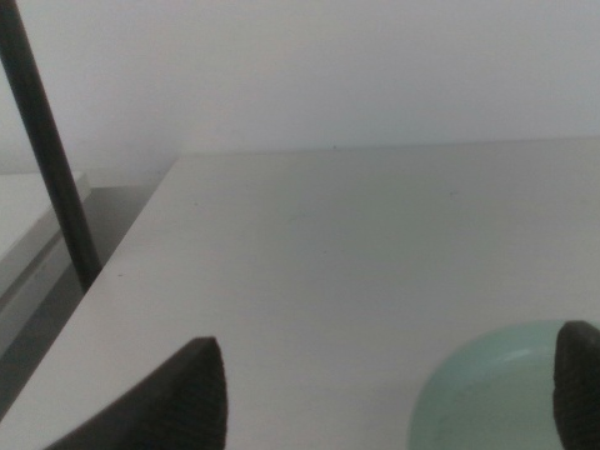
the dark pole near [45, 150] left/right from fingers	Left: 0.222 meters.
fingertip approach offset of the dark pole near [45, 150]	0.270 meters.
